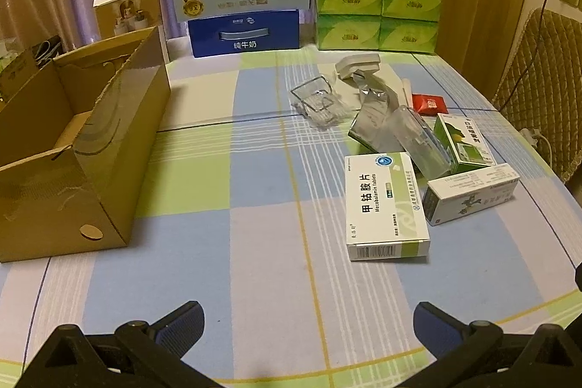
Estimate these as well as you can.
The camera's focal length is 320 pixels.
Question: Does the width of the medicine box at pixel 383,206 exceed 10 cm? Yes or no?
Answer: No.

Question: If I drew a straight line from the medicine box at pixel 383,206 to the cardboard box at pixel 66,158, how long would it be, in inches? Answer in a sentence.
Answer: The distance from the medicine box at pixel 383,206 to the cardboard box at pixel 66,158 is 10.8 in.

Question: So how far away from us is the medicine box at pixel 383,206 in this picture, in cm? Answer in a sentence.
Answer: The distance between the lens and the medicine box at pixel 383,206 is 28.5 cm.

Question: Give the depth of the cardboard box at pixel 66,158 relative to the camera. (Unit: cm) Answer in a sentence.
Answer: From the viewpoint of this photo, the cardboard box at pixel 66,158 is 19.2 cm away.

